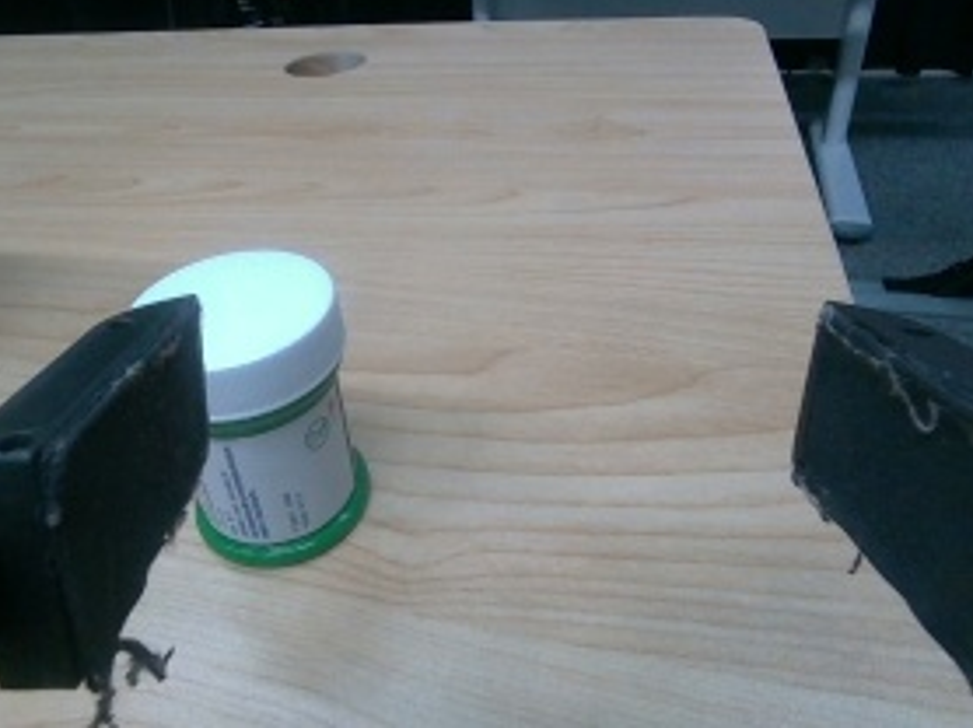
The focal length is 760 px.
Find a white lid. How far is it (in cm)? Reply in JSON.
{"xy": [264, 288], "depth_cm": 15.0}
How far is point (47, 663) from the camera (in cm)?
6.5
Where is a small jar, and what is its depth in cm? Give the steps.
Position in the image: (285, 477)
Edge pixels: (225, 258), (307, 558)
Apparent span = sqrt((307 - 225)**2 + (558 - 258)**2) = 311 px
Actual span ~ 6.5 cm
Distance = focal length * actual span / apparent span = 760 * 6.5 / 311 = 15.9 cm
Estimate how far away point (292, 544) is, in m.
0.160
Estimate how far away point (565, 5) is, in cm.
164.1
